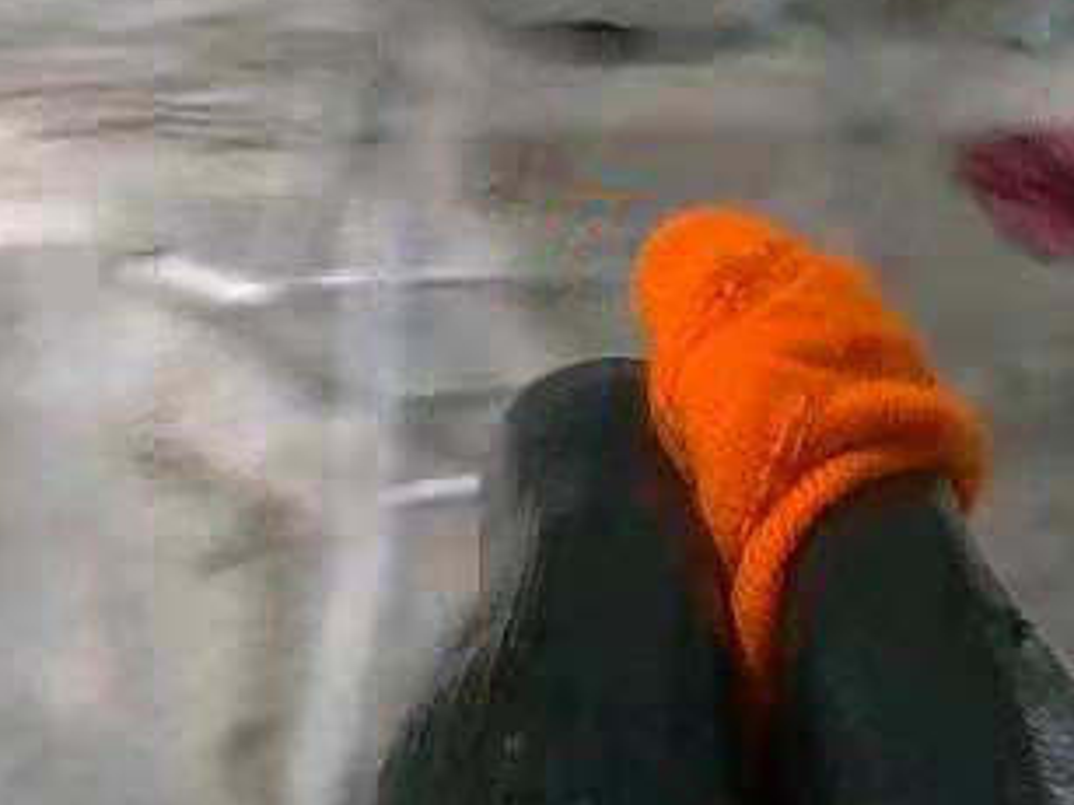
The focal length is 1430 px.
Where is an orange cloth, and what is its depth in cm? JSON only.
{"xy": [785, 379], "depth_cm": 7.4}
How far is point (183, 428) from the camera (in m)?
1.162
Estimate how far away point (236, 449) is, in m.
1.160
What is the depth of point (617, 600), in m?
0.066
